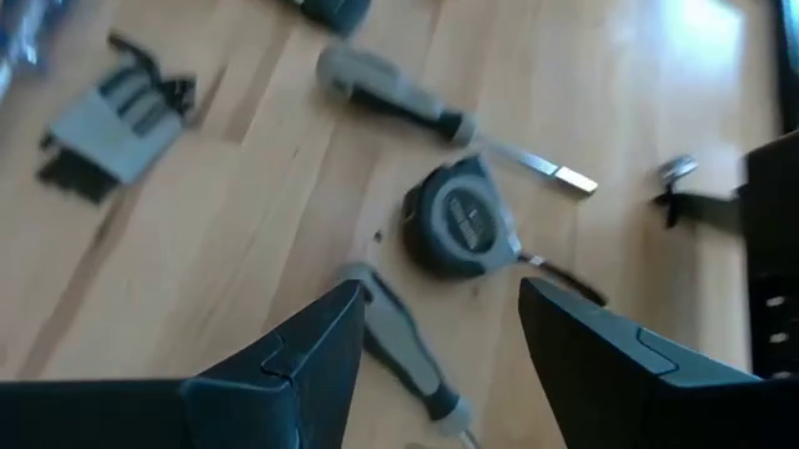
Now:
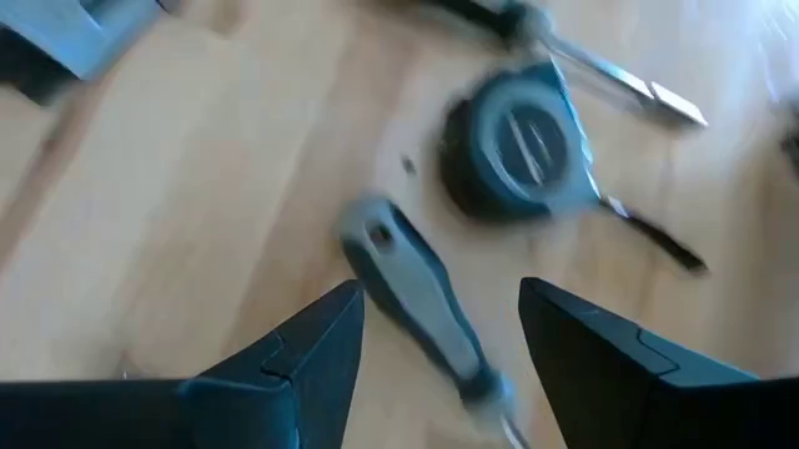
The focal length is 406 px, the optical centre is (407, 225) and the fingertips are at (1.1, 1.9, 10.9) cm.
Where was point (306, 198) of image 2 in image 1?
[302, 266]
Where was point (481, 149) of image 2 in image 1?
[431, 223]
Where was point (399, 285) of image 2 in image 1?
[377, 328]
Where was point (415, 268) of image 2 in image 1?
[389, 314]
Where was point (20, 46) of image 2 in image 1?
[74, 162]
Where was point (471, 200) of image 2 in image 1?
[427, 261]
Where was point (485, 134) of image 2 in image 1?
[435, 214]
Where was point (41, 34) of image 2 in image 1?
[99, 151]
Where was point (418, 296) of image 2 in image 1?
[393, 336]
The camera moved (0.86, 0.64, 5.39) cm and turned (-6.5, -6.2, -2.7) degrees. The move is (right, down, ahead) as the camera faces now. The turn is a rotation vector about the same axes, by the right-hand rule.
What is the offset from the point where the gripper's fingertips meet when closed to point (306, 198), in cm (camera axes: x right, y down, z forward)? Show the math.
Match in image 1: (302, 266)
Lens distortion: small
Corrected for the turn = (302, 266) rotated by (6.5, 6.2, 2.7) degrees = (347, 216)
Parallax in x = 347 − 306 = 41 px
Pixels from centre = 347 − 407 = -60 px
Depth = (focal length × move right − pixels from centre × move ahead) / parallax = (406 × 0.86 − (-60) × 5.39) / 41 = (349.16 − (-323.4)) / 41 = 672.56 / 41 = 16.4 cm
Right of the camera = (x − centre x) × depth / focal length = (306 − 407) × 16.4 / 406 = -4.1 cm
Down from the camera = (y − centre y) × depth / focal length = (198 − 225) × 16.4 / 406 = -1.1 cm
Offset = (right, down, depth) − fingertips = (-4.1, -1.1, 16.4) − (1.1, 1.9, 10.9) = (-5.2, -3.0, 5.5) cm
Between the fingers? no
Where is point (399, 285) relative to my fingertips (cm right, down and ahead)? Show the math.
Match in image 1: (377, 328)
Lens distortion: small
Corrected for the turn = (377, 328) rotated by (6.5, 6.2, 2.7) degrees = (418, 279)
Parallax in x = 418 − 399 = 19 px
Pixels from centre = 418 − 407 = 11 px
Depth = (focal length × move right − pixels from centre × move ahead) / parallax = (406 × 0.86 − 11 × 5.39) / 19 = (349.16 − 59.29) / 19 = 289.87 / 19 = 15.3 cm
Right of the camera = (x − centre x) × depth / focal length = (399 − 407) × 15.3 / 406 = -0.3 cm
Down from the camera = (y − centre y) × depth / focal length = (285 − 225) × 15.3 / 406 = 2.3 cm
Offset = (right, down, depth) − fingertips = (-0.3, 2.3, 15.3) − (1.1, 1.9, 10.9) = (-1.4, 0.4, 4.4) cm
Between the fingers? no
